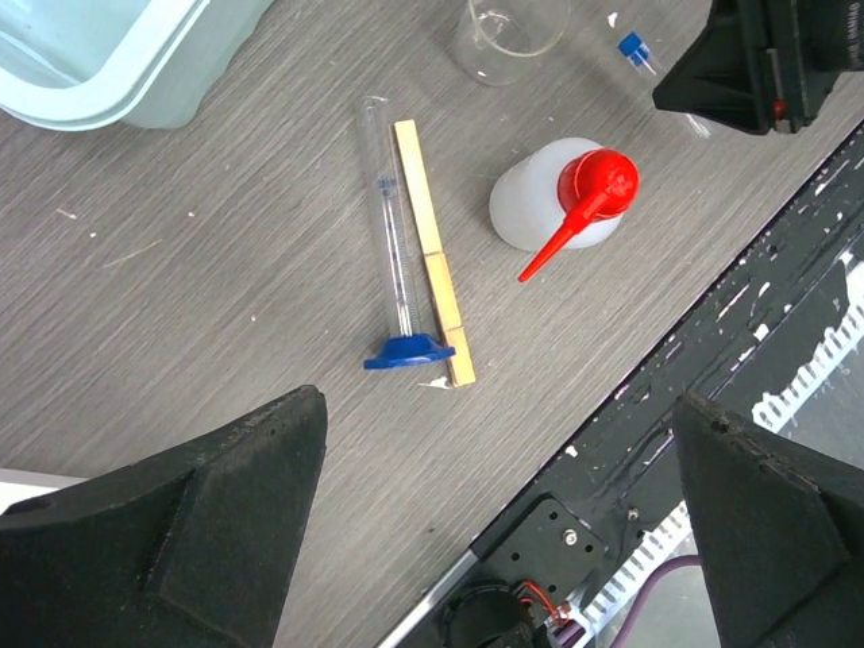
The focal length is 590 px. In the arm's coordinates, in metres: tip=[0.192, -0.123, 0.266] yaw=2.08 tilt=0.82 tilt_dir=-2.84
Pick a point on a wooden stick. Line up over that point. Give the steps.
Wooden stick: pixel (462, 370)
Going straight down, the gripper lands at: (425, 331)
Gap right in the image ≈ 0.025 m
Gap up in the image ≈ -0.028 m
Image right, in the arm's axes = (cos(yaw), sin(yaw)) = (cos(2.08), sin(2.08)) = (-0.487, 0.873)
Image up, in the arm's axes = (-sin(yaw), cos(yaw)) = (-0.873, -0.487)
Move = gap right × image right + gap up × image up = 0.025 × (-0.487, 0.873) + (-0.028) × (-0.873, -0.487) = (0.012, 0.035) m
New position = tip + move = (0.192, -0.123) + (0.012, 0.035) = (0.204, -0.088) m
Distance to move = √(0.012² + 0.035²) = 0.037 m
Lined up before moving (within 0.02 m)? 0.037 ≥ 0.02, so no
